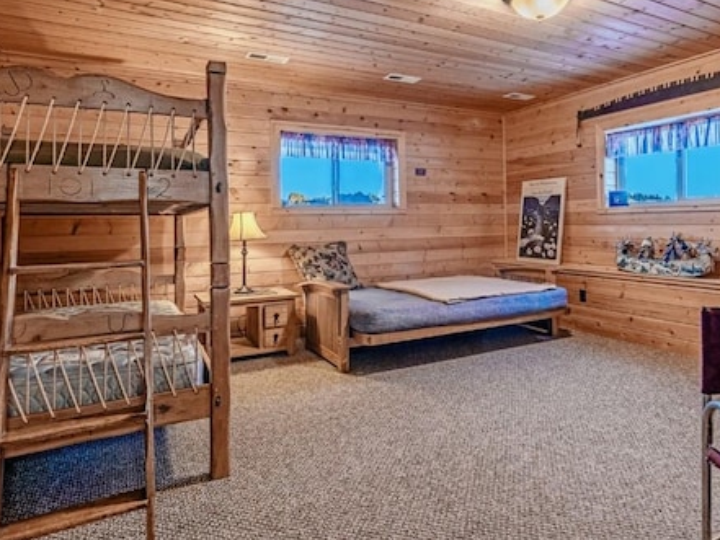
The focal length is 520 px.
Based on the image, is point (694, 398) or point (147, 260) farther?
point (694, 398)

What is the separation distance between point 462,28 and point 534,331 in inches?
112

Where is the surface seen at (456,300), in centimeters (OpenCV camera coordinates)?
(79, 25, 420)

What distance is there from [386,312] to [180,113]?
2179mm

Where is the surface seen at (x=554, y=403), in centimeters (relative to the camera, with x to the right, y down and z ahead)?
(118, 81, 310)

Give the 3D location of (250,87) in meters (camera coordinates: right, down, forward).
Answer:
(-1.00, -1.71, 4.90)

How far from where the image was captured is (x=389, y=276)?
5.64 meters

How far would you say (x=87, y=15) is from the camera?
3.40 metres

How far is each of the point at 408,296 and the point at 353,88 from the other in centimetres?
214

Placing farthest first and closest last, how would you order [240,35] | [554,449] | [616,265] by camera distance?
[616,265]
[240,35]
[554,449]

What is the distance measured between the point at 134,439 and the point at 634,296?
3.94 m

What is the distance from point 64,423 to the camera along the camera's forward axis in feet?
6.56

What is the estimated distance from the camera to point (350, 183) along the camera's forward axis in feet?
18.1

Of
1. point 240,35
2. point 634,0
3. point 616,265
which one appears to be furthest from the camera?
point 616,265

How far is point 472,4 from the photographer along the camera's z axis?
3.10 metres

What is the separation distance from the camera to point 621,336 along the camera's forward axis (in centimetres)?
456

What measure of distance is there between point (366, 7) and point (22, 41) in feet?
8.33

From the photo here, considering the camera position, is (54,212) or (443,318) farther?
(443,318)

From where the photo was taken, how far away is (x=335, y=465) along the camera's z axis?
246 cm

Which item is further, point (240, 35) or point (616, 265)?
point (616, 265)

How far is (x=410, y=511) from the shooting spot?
204 cm

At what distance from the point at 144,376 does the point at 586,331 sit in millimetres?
4118

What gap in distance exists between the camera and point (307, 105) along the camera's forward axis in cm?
518
